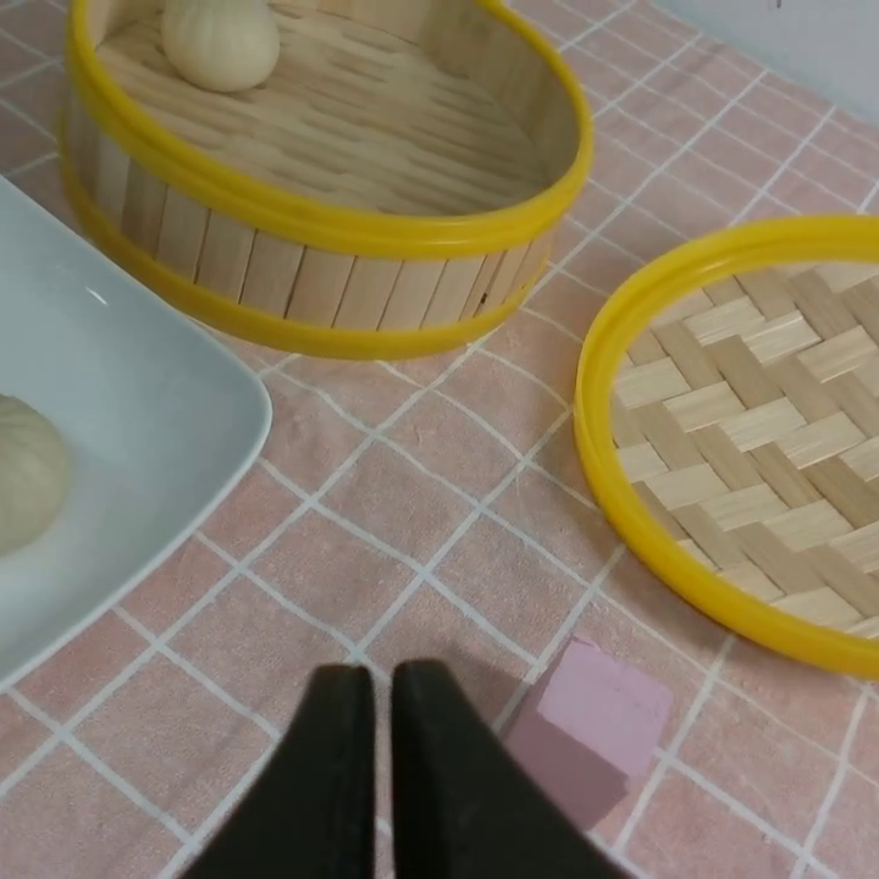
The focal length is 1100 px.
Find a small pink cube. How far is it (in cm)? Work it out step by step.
Pixel: (584, 734)
Edge pixels: (527, 698), (646, 772)
Apparent size = √((646 − 527)² + (772 − 698)²) = 140 px
Actual size ≈ 3.7 cm
Distance = focal length × actual size / apparent size = 1100 × 3.7 / 140 = 29.1 cm
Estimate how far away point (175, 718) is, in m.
0.323
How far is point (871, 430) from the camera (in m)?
0.449
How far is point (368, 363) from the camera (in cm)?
44.0
